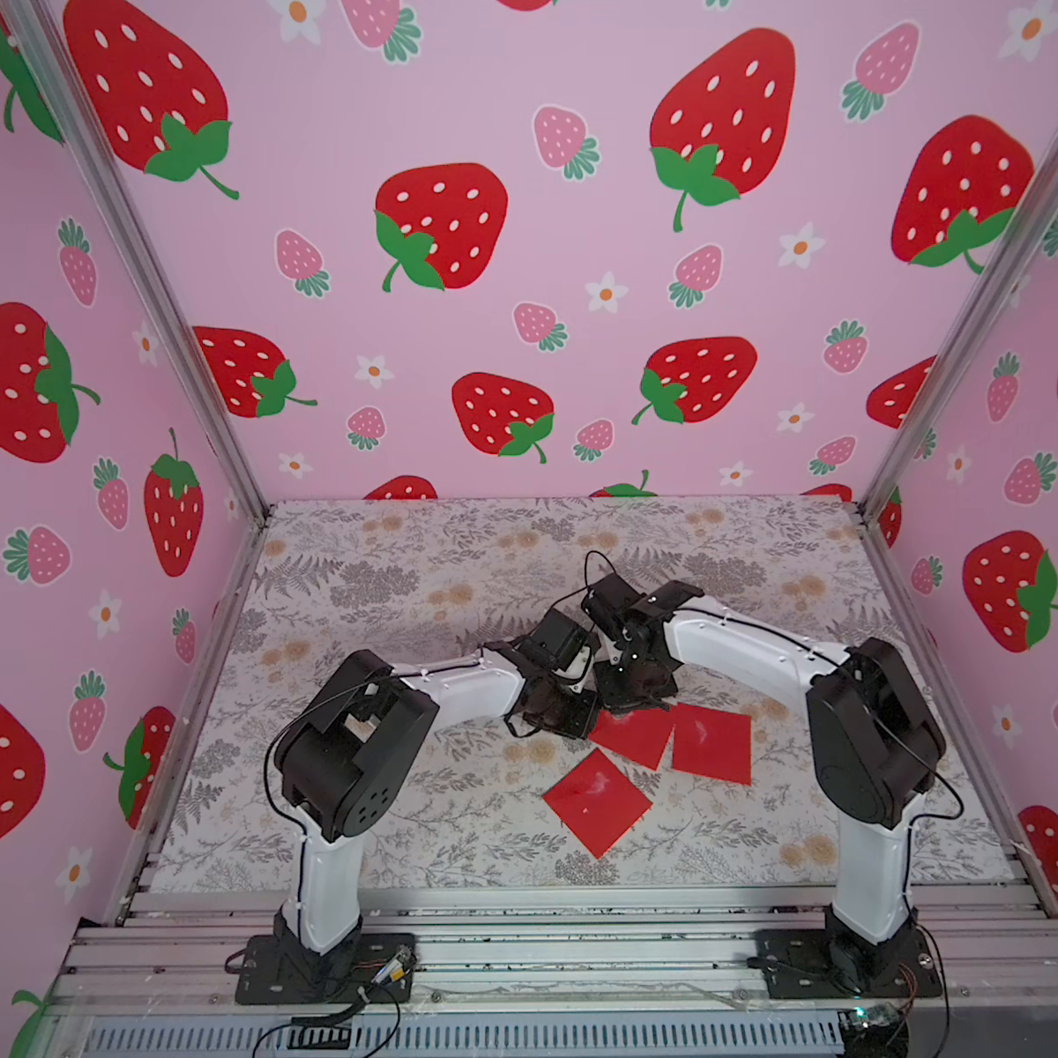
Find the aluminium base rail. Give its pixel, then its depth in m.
(501, 972), 0.763 m
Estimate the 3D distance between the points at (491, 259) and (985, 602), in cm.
88.7
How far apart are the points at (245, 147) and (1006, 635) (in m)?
1.22
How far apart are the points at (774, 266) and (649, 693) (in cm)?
63.7
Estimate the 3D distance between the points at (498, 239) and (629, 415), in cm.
36.8
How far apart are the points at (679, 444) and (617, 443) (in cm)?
11.1
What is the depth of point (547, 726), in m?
0.85
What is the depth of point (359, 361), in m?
1.04
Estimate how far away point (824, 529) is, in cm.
121.6
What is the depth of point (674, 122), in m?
0.80
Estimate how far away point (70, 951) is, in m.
0.77
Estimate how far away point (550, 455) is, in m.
1.19
